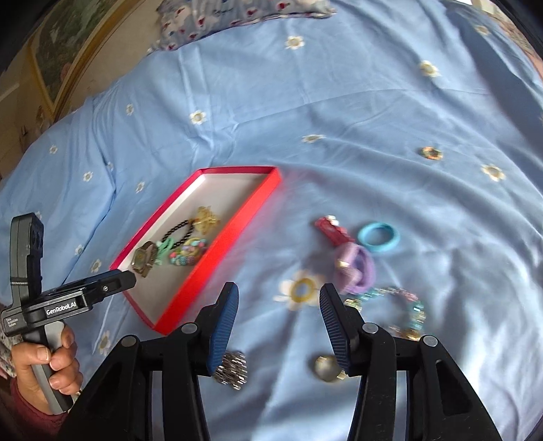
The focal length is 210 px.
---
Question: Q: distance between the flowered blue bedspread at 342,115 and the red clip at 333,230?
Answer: 11.5 in

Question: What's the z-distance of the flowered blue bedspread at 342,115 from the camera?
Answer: 15.1 in

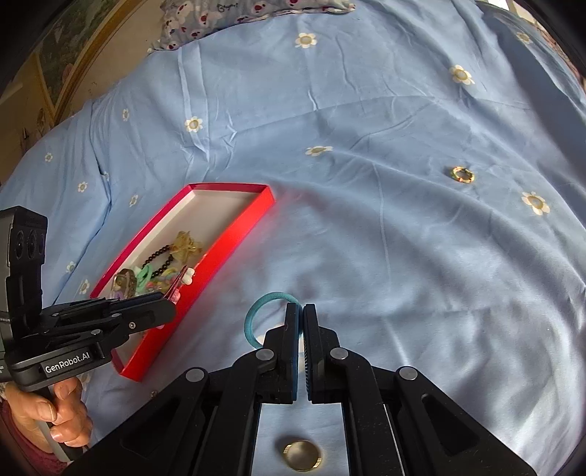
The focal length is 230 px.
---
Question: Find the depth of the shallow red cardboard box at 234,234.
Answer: 9.7 in

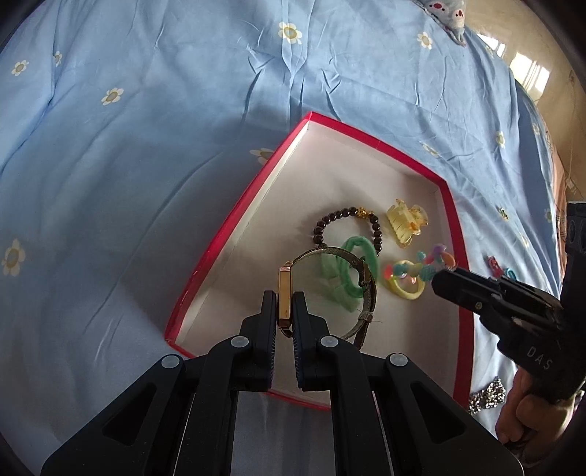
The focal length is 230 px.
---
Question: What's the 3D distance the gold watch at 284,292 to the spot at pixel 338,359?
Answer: 1.9 in

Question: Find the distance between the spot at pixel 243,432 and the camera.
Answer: 3.7 in

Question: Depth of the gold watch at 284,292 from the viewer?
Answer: 4.4 in

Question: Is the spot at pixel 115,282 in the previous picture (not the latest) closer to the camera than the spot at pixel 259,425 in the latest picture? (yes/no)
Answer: no

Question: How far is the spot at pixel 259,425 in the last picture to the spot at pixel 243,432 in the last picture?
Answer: 0.4 in

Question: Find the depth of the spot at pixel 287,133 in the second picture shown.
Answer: 15.6 in

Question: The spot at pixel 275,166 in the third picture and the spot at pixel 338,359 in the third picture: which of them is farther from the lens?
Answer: the spot at pixel 275,166 in the third picture

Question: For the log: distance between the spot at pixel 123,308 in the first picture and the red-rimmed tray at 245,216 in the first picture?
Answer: 9.8 in

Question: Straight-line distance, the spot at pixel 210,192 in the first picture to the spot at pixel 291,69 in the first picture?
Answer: 13.9 in

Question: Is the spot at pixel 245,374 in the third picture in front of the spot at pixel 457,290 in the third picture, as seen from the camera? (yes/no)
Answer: yes

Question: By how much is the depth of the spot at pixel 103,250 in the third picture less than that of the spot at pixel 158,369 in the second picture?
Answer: 1.5 in

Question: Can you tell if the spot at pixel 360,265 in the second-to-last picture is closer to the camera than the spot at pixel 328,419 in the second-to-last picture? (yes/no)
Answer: no

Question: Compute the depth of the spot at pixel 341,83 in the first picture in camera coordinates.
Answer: 15.2 in

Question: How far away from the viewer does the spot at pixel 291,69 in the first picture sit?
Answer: 16.7 in

